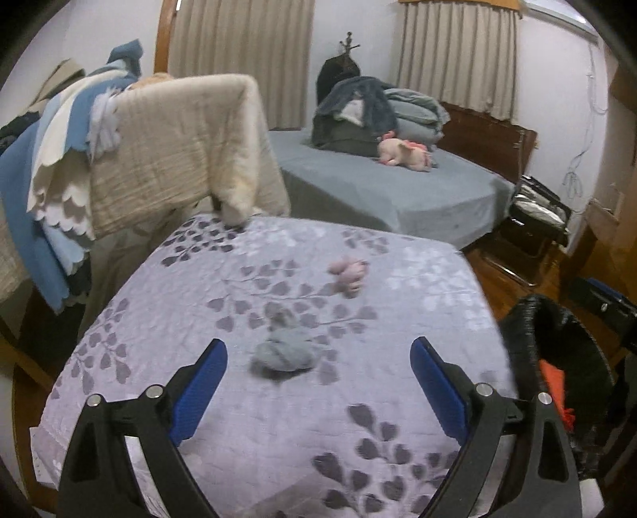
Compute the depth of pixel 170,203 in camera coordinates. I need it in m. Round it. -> 0.42 m
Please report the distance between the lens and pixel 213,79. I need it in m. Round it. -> 0.32 m
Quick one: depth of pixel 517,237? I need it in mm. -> 1553 mm
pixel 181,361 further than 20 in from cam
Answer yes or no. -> no
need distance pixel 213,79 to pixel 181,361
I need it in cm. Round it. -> 48 cm
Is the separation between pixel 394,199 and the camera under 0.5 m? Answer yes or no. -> no
